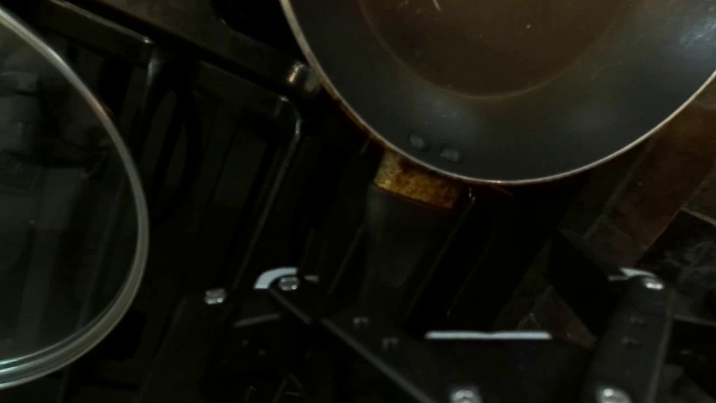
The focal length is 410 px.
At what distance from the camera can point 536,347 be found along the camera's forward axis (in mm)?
93

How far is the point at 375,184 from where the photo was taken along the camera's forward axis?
17.3 cm

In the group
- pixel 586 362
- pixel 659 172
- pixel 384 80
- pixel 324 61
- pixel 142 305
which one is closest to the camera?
pixel 586 362

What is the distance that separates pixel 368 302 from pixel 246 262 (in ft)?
0.234

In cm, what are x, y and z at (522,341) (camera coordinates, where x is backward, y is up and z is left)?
(-9.6, -3.2, -3.8)

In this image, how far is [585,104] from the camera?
0.194 meters

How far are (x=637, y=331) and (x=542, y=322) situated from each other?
270 mm

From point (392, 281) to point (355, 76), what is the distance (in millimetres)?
87

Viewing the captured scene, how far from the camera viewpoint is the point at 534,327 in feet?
1.112

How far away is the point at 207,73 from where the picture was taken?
0.199 meters

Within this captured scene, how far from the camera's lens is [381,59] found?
0.585ft

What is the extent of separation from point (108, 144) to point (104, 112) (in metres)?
0.027

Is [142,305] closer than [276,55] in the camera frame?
No

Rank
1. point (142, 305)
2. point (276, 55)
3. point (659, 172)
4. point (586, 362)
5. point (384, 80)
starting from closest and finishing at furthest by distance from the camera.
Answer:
point (586, 362) < point (384, 80) < point (276, 55) < point (142, 305) < point (659, 172)

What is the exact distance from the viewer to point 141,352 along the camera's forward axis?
0.260 m

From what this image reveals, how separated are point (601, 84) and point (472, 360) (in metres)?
0.167

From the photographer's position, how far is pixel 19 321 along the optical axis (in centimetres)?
22.6

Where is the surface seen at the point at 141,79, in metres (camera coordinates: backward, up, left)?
(-0.195, 0.059, 0.104)

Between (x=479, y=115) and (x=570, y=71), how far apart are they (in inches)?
2.06

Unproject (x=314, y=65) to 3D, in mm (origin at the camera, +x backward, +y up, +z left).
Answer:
(-139, 47, 16)

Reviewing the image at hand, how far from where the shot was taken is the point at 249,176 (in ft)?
0.736

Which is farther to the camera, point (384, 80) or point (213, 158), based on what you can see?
point (213, 158)

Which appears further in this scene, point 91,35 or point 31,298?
point 31,298
